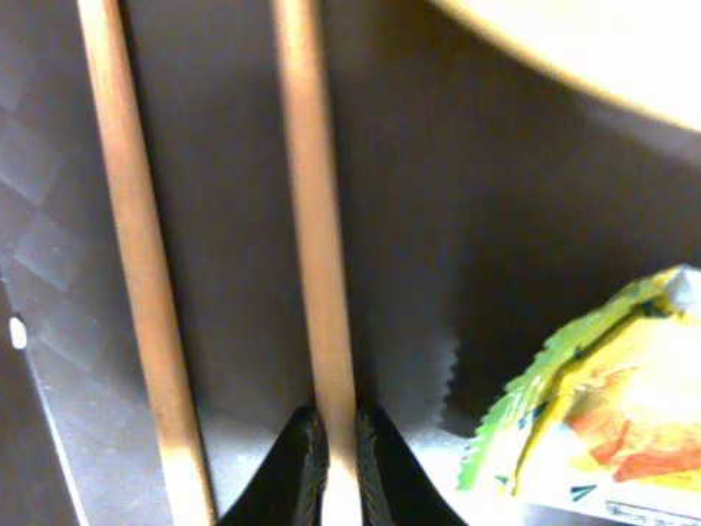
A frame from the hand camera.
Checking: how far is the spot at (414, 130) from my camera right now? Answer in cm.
approximately 8.1 centimetres

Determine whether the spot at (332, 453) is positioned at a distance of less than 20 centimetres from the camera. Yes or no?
yes

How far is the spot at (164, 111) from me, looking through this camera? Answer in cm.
approximately 8.2 centimetres

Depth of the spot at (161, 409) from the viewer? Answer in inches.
approximately 3.6 inches

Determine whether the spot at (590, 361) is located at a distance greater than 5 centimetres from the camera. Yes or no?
yes

